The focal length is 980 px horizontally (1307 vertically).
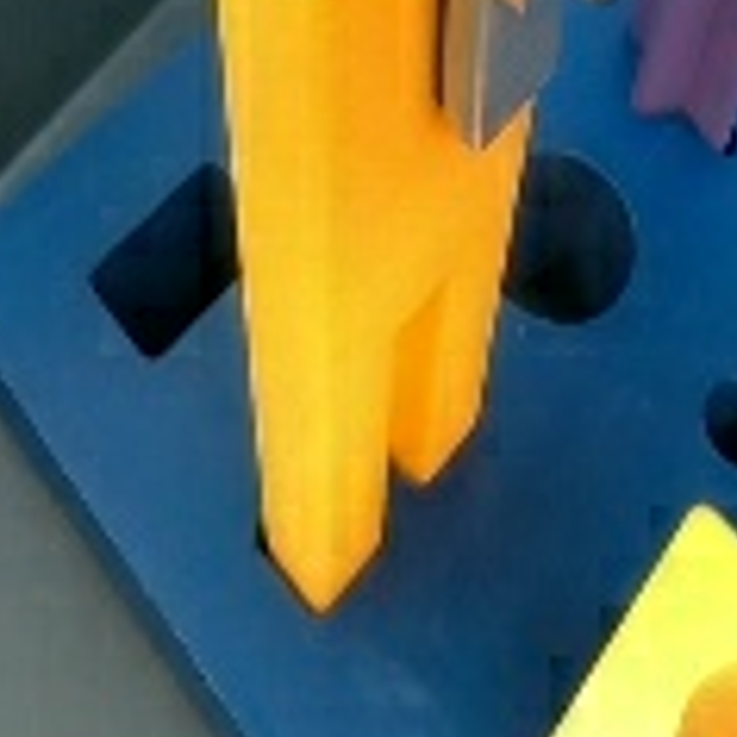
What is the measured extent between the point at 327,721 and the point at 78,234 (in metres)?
0.11

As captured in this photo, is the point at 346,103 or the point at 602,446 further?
the point at 602,446

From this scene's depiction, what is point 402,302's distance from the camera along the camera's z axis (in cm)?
17.1

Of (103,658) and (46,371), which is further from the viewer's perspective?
(103,658)

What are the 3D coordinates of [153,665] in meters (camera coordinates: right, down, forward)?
(-0.055, 0.057, 0.261)

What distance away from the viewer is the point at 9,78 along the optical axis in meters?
0.31

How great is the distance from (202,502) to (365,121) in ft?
0.37

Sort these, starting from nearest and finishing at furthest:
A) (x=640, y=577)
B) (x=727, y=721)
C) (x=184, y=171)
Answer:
(x=727, y=721), (x=640, y=577), (x=184, y=171)

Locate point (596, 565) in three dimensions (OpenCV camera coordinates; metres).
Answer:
(0.051, 0.032, 0.221)

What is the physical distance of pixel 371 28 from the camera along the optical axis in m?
0.12

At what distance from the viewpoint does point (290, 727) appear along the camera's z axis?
0.681 ft

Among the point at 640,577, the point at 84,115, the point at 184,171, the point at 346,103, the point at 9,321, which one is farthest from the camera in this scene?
the point at 84,115

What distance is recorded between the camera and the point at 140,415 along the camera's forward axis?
0.23 metres

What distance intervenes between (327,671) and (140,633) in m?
0.07

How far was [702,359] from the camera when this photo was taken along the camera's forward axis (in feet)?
0.79

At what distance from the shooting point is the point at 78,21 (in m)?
0.32

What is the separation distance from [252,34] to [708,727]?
0.13 metres

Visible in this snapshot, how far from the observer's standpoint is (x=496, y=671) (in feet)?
0.70

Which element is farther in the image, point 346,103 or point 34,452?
point 34,452

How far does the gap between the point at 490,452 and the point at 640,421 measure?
3.7 cm

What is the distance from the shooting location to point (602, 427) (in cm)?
23.5

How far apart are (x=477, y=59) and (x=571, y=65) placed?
0.16 m

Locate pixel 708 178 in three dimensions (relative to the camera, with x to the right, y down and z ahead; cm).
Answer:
(9.4, -3.9, 26.4)
